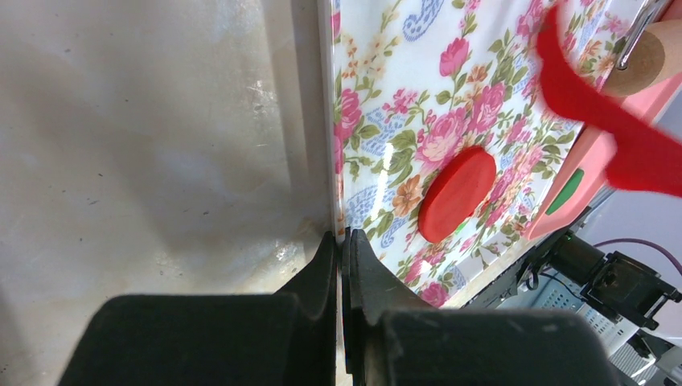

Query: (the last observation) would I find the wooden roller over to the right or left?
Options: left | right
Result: right
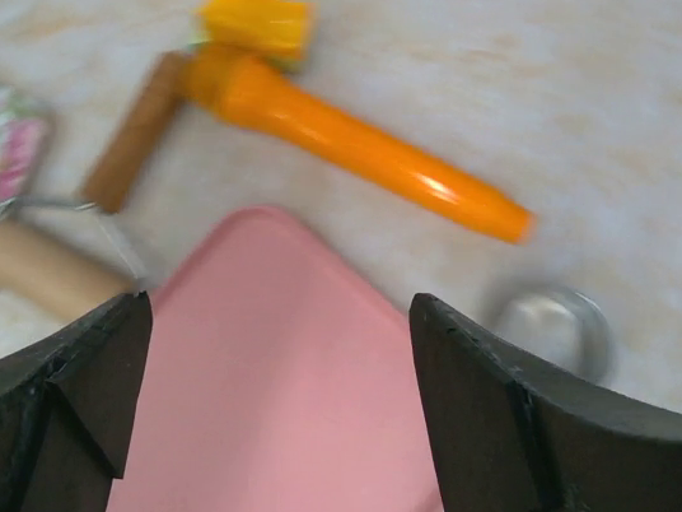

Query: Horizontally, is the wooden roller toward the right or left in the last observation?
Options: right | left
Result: left
